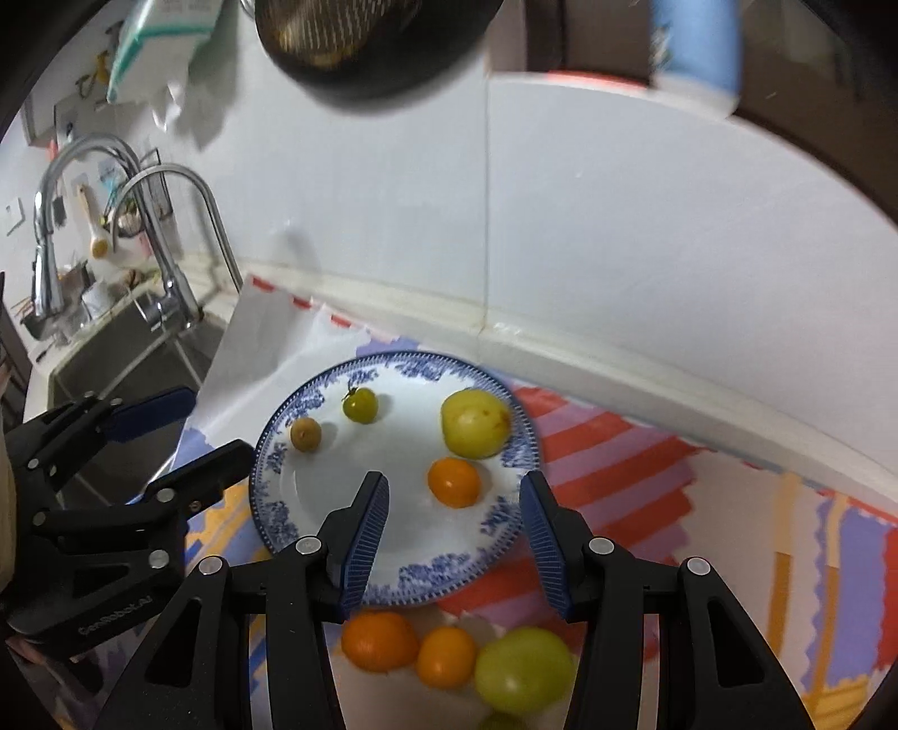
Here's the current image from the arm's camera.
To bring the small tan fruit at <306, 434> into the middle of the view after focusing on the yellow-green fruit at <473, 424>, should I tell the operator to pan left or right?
left
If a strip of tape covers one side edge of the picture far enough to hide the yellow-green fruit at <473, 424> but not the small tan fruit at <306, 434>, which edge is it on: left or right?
right
